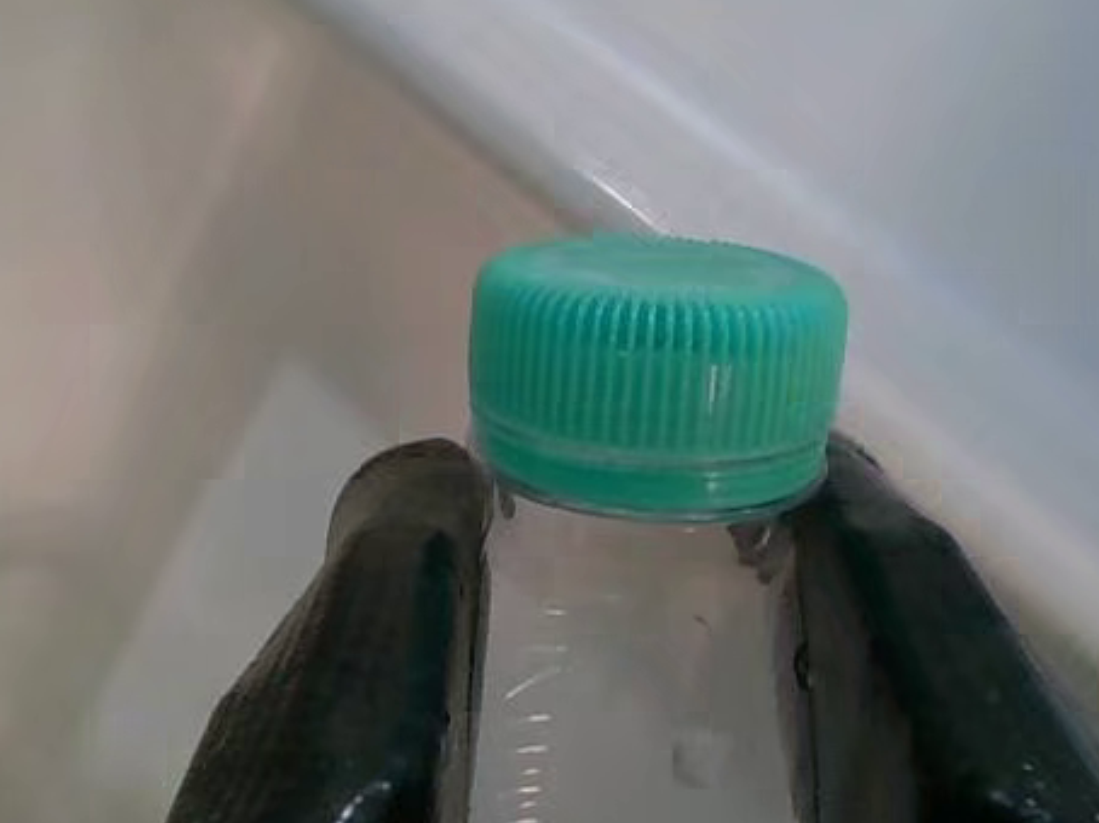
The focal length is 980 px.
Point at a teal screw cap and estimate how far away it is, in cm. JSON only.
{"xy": [657, 376], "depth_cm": 7.1}
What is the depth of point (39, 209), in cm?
23.8
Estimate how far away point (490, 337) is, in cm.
7.9
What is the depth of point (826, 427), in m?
0.080
